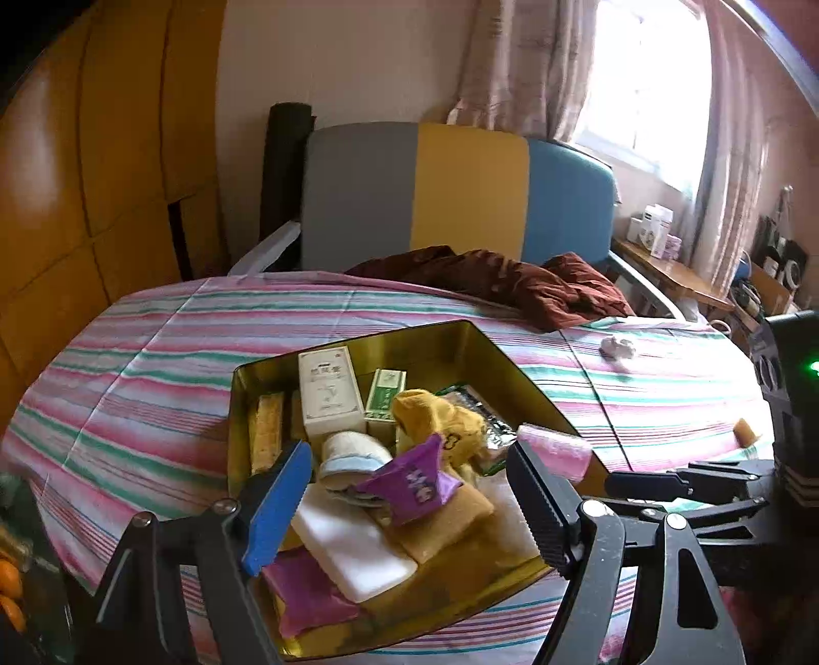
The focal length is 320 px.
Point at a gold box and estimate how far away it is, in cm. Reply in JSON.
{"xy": [470, 576], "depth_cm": 19.4}
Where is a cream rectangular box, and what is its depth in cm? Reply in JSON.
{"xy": [331, 400], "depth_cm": 26.4}
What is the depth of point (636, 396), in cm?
36.4
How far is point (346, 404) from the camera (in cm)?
26.2
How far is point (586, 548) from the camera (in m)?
0.061
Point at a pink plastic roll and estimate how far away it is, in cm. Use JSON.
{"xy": [564, 453], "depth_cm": 21.0}
